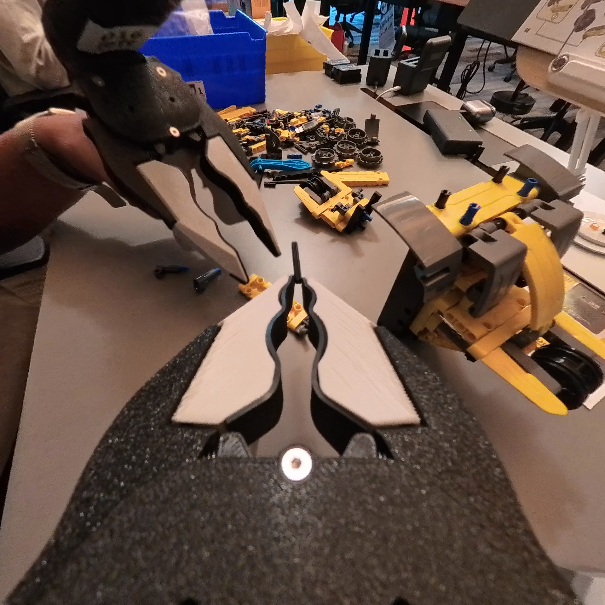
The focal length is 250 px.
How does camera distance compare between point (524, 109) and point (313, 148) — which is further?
point (524, 109)

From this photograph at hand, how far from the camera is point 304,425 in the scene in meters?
0.18

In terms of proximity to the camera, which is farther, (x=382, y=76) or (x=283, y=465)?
(x=382, y=76)

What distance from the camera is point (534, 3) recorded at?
249 millimetres

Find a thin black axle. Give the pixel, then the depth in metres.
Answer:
(295, 260), 0.163 metres

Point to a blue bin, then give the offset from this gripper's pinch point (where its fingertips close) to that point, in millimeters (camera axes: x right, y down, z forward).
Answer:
[212,59], offset (-154, -405, 285)

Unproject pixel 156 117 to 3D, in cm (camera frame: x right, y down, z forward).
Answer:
(-9.7, -12.4, 17.0)

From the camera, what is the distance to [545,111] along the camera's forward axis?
2.34 metres

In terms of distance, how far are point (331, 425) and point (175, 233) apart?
167mm

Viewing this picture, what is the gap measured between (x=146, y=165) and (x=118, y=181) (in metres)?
0.02

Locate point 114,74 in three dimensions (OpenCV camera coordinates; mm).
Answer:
(-117, -142, 159)

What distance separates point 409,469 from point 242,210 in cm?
20.8

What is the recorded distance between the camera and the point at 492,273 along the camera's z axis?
0.11m

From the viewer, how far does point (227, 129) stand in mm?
205

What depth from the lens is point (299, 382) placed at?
0.659 feet

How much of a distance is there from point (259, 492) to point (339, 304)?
0.07m

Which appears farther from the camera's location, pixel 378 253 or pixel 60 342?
pixel 378 253

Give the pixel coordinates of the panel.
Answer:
(253, 286)

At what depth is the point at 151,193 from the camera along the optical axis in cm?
16.5

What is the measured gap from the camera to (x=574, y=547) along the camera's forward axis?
0.489ft
